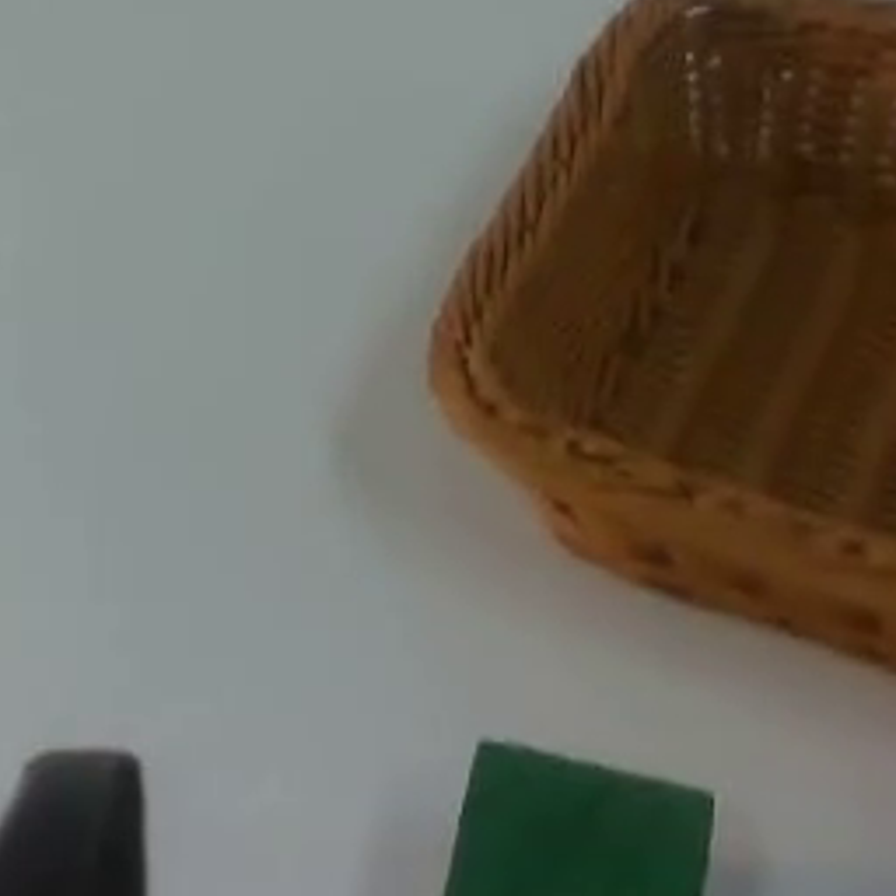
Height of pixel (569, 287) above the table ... 4 centimeters
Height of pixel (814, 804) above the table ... 0 centimeters
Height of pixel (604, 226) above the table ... 4 centimeters
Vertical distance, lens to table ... 42 centimeters
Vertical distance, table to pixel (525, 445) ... 6 centimeters
